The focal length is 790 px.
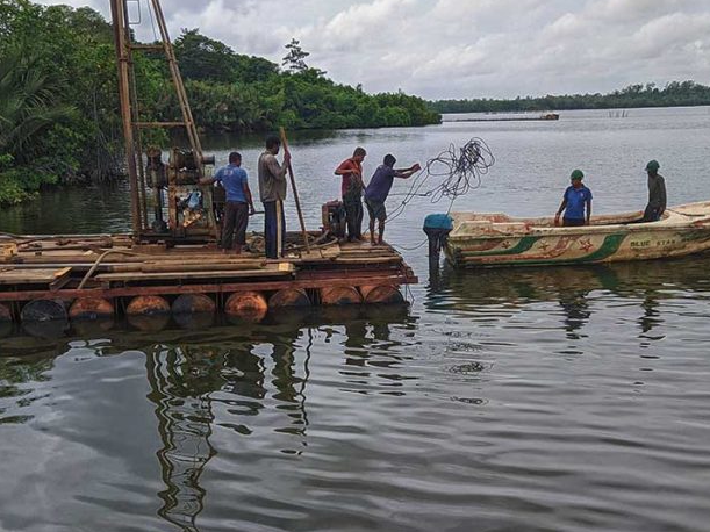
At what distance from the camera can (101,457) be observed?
278 inches

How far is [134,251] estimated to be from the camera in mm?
13790

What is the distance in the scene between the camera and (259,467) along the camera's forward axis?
6.69m

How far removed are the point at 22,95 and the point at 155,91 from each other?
17.1 metres

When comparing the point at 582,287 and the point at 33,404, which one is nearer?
the point at 33,404

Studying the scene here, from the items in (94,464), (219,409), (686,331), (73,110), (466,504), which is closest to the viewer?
(466,504)

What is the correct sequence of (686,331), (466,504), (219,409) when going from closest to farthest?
(466,504) → (219,409) → (686,331)

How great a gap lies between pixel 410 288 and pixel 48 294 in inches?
236

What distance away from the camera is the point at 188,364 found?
991cm

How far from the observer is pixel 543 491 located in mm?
5940

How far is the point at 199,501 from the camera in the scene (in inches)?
242

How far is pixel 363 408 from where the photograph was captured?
317 inches

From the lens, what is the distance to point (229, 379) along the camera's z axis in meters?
9.28

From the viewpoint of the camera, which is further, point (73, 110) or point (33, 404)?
point (73, 110)

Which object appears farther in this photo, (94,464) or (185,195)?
(185,195)

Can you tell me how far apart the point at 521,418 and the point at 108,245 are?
31.3 ft

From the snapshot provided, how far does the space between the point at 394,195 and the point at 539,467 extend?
22551 mm

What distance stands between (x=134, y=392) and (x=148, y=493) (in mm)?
2728

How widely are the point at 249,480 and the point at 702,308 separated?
831 centimetres

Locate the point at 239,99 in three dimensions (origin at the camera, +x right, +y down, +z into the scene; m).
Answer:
(-11.52, -16.82, 80.73)

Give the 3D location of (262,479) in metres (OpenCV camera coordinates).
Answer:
(-0.75, 1.74, 6.46)

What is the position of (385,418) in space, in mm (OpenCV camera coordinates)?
(300, 1496, 7698)

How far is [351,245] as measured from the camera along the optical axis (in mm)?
14156
